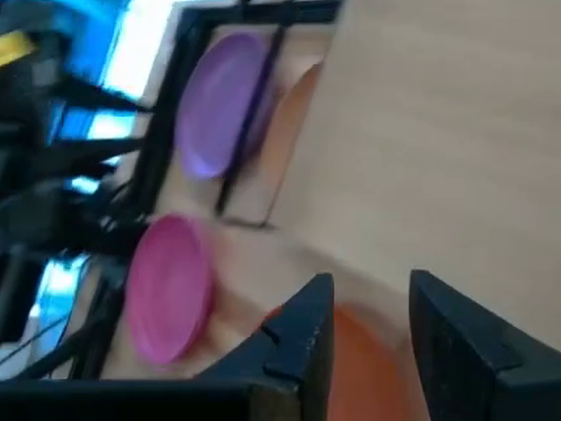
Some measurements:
[request] Find the depth of the point at column 409, row 177.
[reply] The point at column 409, row 177 sits about 193 millimeters away.
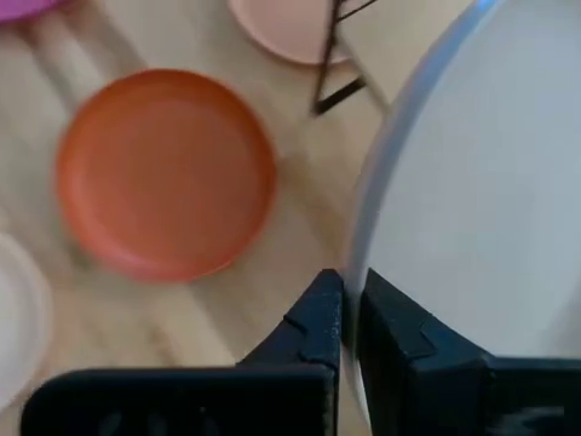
[request] Find the depth of the point at column 552, row 19.
[reply] The point at column 552, row 19 sits about 110 millimeters away.
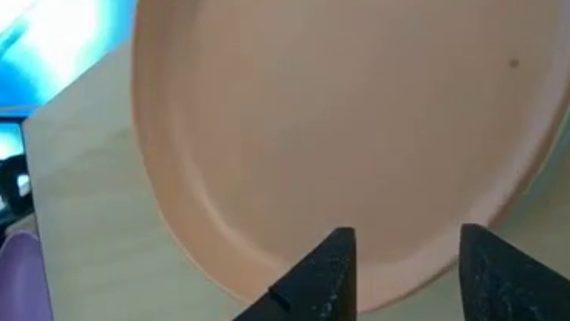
[request] Find the depth of the point at column 44, row 134.
[reply] The point at column 44, row 134 sits about 374 millimeters away.
